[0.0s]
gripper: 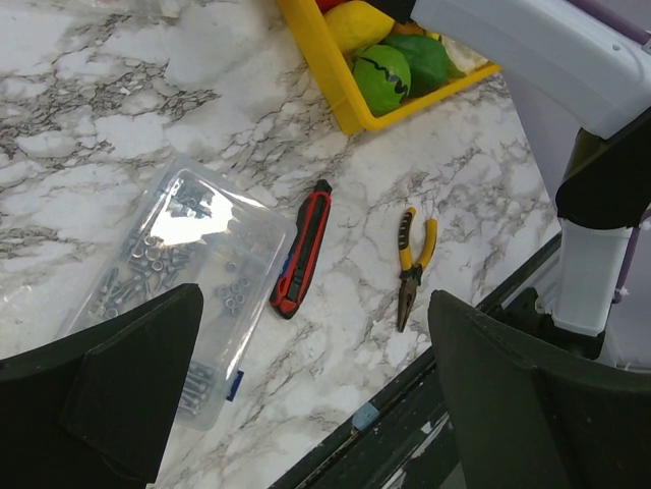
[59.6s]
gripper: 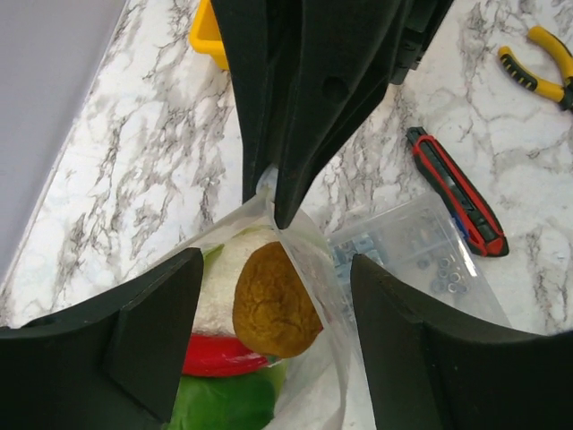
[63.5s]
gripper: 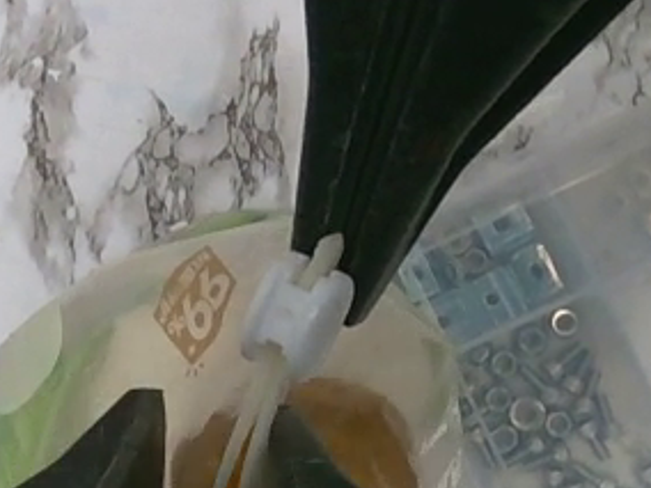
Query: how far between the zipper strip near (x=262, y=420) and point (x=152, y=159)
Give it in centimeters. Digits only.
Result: 24.9
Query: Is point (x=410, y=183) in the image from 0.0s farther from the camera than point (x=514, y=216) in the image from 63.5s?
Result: Yes
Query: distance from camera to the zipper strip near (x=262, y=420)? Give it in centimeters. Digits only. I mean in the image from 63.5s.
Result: 13.7
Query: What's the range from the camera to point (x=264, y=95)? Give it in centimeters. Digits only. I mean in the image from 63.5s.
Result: 36.6
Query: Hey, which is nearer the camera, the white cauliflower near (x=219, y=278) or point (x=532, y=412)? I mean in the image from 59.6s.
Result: point (x=532, y=412)
